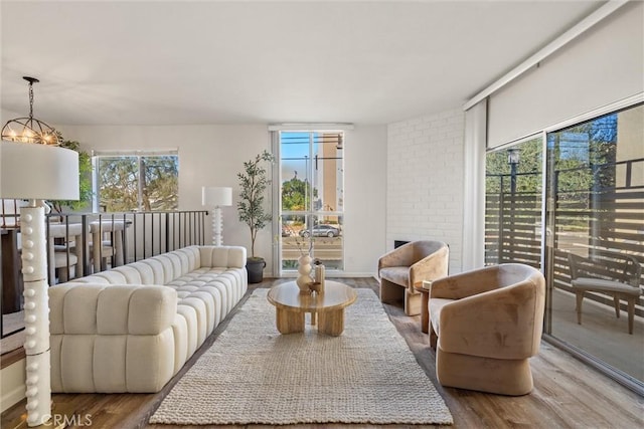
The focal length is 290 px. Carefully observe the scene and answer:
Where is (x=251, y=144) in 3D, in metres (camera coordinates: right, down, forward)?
(-1.20, -1.19, 4.94)

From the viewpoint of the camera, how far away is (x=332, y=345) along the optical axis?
250 cm

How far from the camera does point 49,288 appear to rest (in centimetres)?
192

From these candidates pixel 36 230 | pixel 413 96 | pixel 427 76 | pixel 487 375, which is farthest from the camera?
pixel 413 96

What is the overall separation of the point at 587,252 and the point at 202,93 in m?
4.21

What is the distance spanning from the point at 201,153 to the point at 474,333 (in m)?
4.69

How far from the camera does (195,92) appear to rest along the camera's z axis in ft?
11.6

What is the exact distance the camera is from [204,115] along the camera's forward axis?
4406 millimetres

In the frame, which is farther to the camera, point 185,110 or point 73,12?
point 185,110

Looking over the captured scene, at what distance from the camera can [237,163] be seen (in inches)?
195

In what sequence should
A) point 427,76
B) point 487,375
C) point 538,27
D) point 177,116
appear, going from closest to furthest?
1. point 487,375
2. point 538,27
3. point 427,76
4. point 177,116

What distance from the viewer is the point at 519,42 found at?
97.3 inches

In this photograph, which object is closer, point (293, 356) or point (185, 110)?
point (293, 356)

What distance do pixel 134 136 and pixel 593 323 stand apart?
6349mm

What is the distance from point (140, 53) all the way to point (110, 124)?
295 cm

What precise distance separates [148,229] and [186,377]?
370 cm

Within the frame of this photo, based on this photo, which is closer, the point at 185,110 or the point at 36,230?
the point at 36,230

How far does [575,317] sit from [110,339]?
141 inches

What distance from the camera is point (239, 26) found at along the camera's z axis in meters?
2.25

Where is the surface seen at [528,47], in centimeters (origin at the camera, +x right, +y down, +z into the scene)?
(180, -146, 255)

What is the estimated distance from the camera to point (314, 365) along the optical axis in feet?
7.12

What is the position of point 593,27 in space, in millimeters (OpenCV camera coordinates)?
(2026, -1398, 2184)

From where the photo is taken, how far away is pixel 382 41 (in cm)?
244
